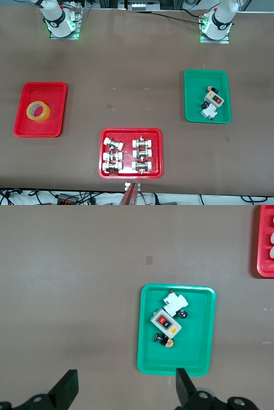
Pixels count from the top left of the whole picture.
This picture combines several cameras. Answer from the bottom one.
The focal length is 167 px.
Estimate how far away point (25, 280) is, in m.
0.61
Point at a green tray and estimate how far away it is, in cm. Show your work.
Position in the image: (145, 333)
Endpoints: (173, 375), (178, 284)
Apparent span = √((178 − 173)² + (375 − 284)²) = 91 px
Actual span ≈ 33.0 cm
Distance = focal length × actual span / apparent span = 167 × 33.0 / 91 = 60.6 cm
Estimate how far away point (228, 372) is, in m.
0.63
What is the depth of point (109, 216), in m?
0.58
